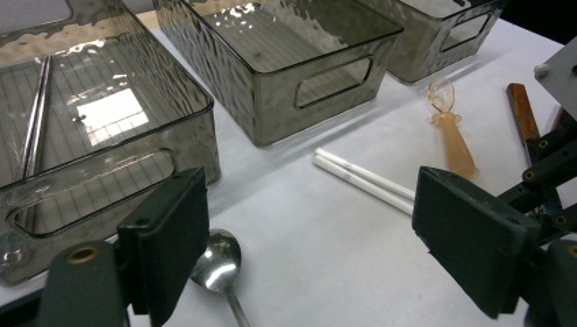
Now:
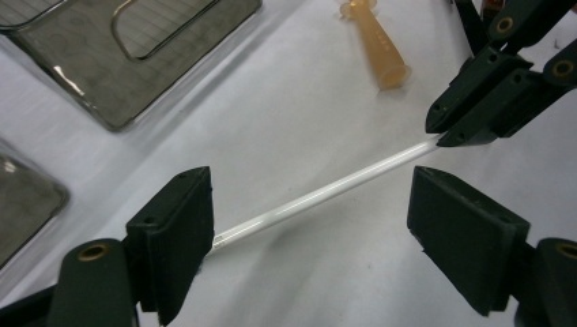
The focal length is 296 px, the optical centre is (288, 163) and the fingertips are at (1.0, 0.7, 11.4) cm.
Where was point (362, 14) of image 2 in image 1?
[448, 124]
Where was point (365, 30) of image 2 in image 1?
[448, 136]
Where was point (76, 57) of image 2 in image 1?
[272, 95]
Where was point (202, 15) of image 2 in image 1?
[343, 92]
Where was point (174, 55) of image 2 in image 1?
[312, 111]
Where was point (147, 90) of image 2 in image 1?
[289, 127]
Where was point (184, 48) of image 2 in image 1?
[321, 108]
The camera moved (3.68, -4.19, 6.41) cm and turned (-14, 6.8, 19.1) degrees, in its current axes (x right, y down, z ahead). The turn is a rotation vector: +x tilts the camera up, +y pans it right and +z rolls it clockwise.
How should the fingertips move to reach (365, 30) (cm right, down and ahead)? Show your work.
In image 1: (448, 136)
Lens distortion: small, but there's too little parallax to triangulate reliably
Depth by eye ≈ 20.1 cm
Right of the camera = (x - centre x) × depth / focal length = (365 - 288) × 20.1 / 296 = 5.2 cm
Down from the camera = (y - centre y) × depth / focal length = (30 - 163) × 20.1 / 296 = -9.0 cm
Offset = (right, down, depth) - fingertips = (5.2, -9.0, 20.1) - (1.0, 0.7, 11.4) = (4.2, -9.7, 8.7) cm
If I closed now, would that point be between the fingertips? no
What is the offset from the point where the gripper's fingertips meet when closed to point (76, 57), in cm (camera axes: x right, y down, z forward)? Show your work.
In image 1: (272, 95)
Lens distortion: small
Without the rotation = (272, 95) rotated by (14, -6.8, -19.1) degrees = (197, 28)
Shift in x = 197 - 76 = 121 px
Pixels from centre = 197 - 288 = -91 px
Depth = (focal length × move right - pixels from centre × move ahead) / shift = (296 × 3.68 - (-91) × 6.41) / 121 = (1089.28 - (-583.31)) / 121 = 1672.59 / 121 = 13.8 cm
Right of the camera = (x - centre x) × depth / focal length = (76 - 288) × 13.8 / 296 = -9.9 cm
Down from the camera = (y - centre y) × depth / focal length = (57 - 163) × 13.8 / 296 = -4.9 cm
Offset = (right, down, depth) - fingertips = (-9.9, -4.9, 13.8) - (1.0, 0.7, 11.4) = (-10.9, -5.6, 2.4) cm
If I closed now, would that point be between the fingertips? no
